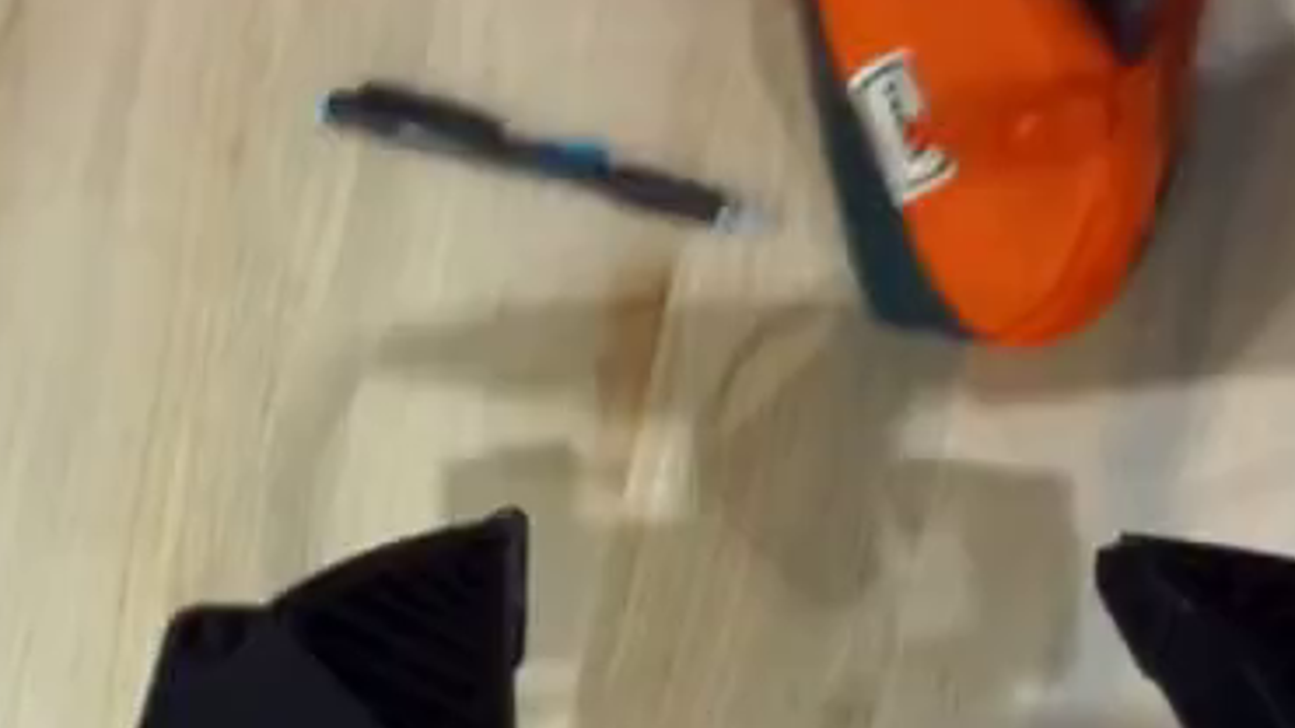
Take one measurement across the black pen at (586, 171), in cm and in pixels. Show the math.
Physical size ≈ 13.8 cm
Edges: (328, 95), (754, 222)
Size in pixels = sqrt((754 - 328)^2 + (222 - 95)^2) = 445 px
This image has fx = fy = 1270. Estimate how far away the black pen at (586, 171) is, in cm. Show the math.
Distance from the camera = focal length * physical size / size in pixels = 1270 * 13.8 / 445 = 39.4 cm
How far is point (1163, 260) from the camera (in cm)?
37.8
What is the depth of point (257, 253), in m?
0.412
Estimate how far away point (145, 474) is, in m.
0.421
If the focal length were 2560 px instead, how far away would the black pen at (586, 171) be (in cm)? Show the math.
Distance from the camera = focal length * physical size / size in pixels = 2560 * 13.8 / 445 = 79.4 cm
